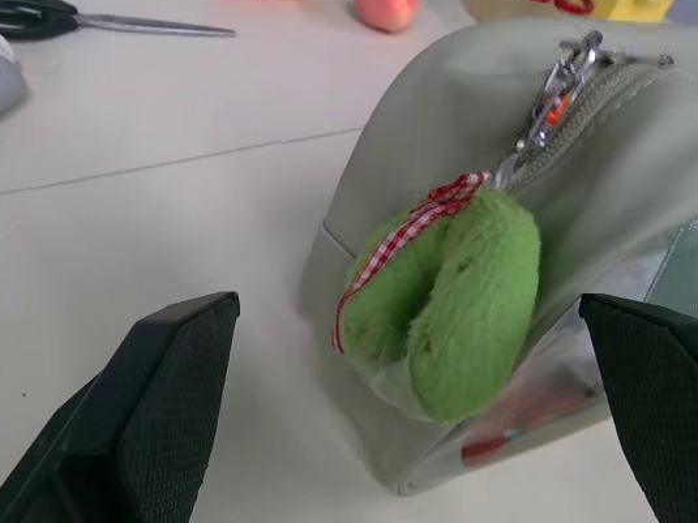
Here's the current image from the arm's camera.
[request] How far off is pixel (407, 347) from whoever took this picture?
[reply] 0.104m
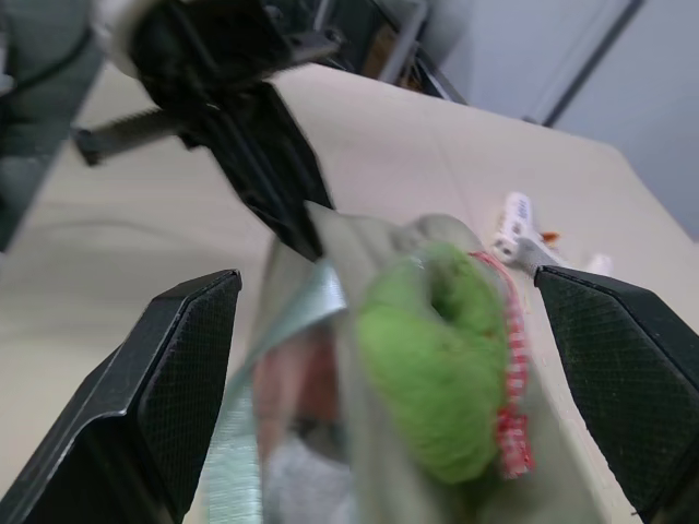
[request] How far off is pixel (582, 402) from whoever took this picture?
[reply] 0.084m
